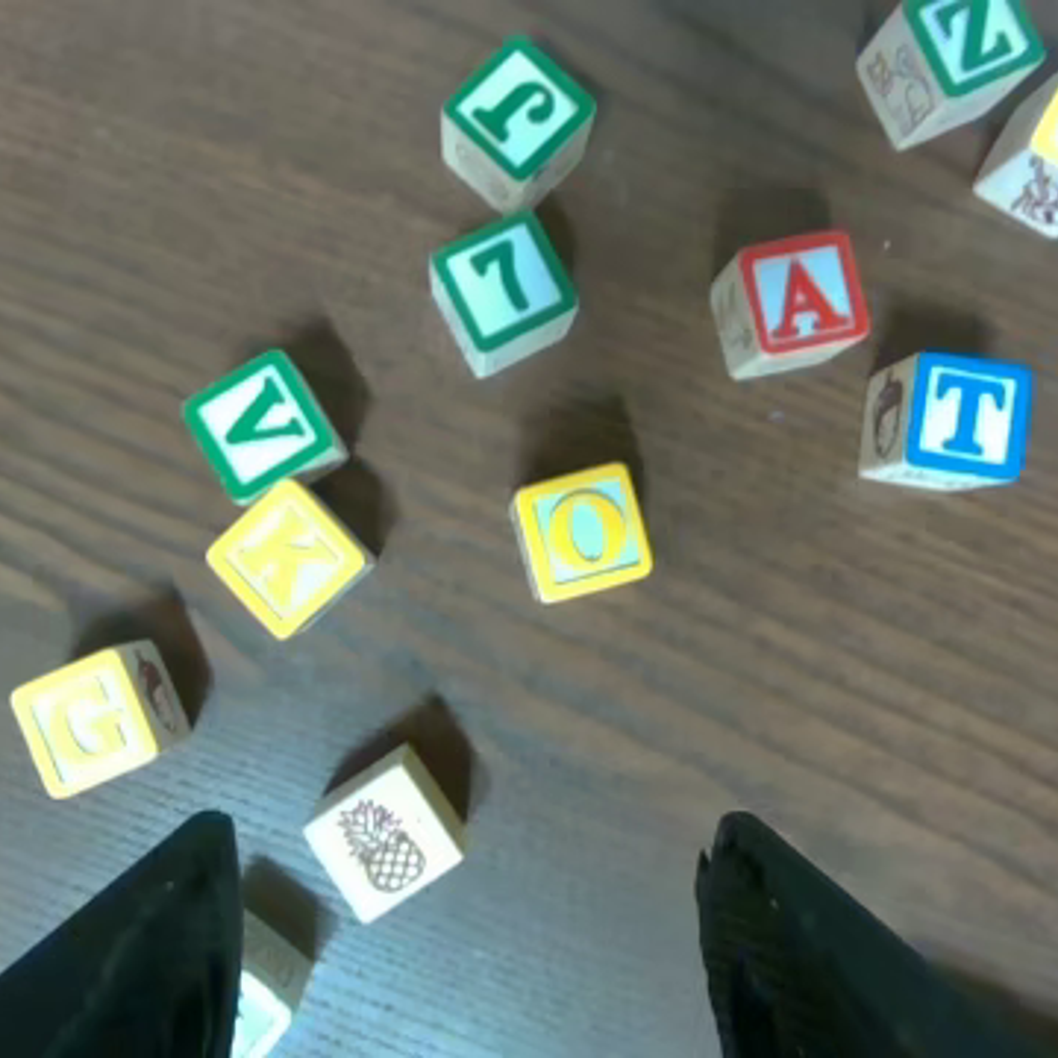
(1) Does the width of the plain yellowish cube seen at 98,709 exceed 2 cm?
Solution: Yes.
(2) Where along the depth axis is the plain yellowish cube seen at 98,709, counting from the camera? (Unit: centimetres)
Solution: It's roughly 24.0 cm from the lens.
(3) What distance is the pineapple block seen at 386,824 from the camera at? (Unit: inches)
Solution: Close to 9.4 in.
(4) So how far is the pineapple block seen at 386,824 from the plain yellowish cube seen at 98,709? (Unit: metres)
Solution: Estimated: 0.078 m.
